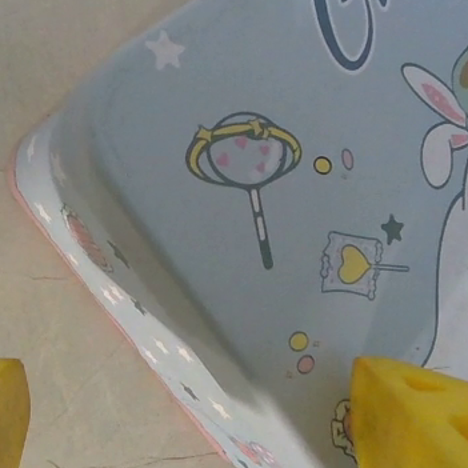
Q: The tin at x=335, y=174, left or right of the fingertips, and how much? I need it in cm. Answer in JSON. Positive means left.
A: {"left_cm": -2.7}
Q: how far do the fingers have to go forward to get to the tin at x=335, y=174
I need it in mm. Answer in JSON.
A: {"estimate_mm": 20}
